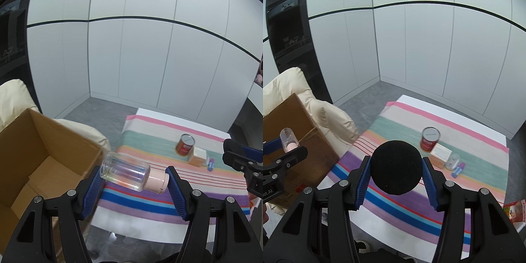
> What's the depth to the red can @ (184,145)? Answer in cm. Round it. Number only.
39
> Give me the direct distance from the red can @ (184,145) to the cloth @ (154,138). Answer in cm. Round it. Number only.
13
> Need depth of the small carton @ (198,156) from the camera. Answer in cm. Round it. Number only.
36
> Check whether the distance from the camera to the ball @ (232,144) exceeds 30 cm. (yes/no)
no
> Looking at this photo, would you say the cloth @ (154,138) is nearer to the camera than the pink cap @ (156,180)? (yes/no)
no
